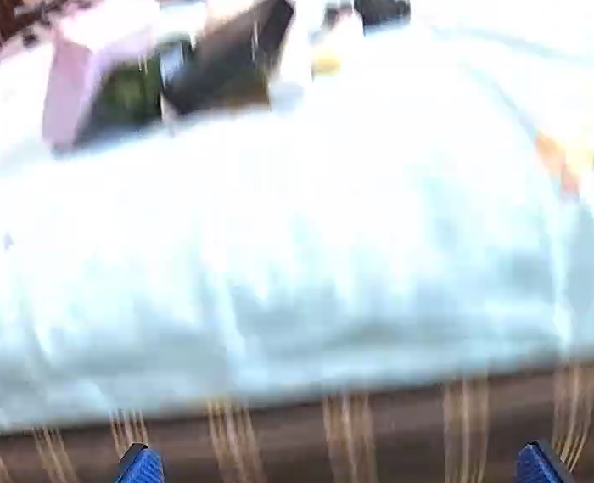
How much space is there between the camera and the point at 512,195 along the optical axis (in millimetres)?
184

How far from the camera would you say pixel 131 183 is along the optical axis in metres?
0.256

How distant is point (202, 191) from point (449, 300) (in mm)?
121

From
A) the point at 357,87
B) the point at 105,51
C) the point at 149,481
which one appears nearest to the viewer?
the point at 149,481

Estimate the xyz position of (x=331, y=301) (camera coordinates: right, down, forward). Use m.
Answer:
(0.012, 0.020, 0.175)

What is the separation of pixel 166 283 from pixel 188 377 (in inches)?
1.46

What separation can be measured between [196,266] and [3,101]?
0.440m

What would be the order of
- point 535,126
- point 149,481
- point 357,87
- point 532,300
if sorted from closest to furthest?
point 149,481 → point 532,300 → point 535,126 → point 357,87

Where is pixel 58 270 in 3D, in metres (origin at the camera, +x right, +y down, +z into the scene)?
(-0.106, 0.010, 0.214)

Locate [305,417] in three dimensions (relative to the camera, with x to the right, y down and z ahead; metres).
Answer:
(0.002, 0.059, 0.171)

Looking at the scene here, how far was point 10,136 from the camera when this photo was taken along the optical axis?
0.383 meters

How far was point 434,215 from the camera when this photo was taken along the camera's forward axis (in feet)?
0.615

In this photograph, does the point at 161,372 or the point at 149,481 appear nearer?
the point at 149,481

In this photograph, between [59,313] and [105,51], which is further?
[105,51]

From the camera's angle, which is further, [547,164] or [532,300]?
[547,164]

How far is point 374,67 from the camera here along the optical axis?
315 millimetres

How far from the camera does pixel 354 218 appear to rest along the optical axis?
7.68 inches

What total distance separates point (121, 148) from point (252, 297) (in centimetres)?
16.1

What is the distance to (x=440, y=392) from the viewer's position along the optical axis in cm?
16.4

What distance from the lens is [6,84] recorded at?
1.815ft

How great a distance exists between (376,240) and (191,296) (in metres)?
0.069

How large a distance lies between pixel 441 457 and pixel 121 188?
0.637 ft

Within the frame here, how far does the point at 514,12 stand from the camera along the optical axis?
36.2 centimetres
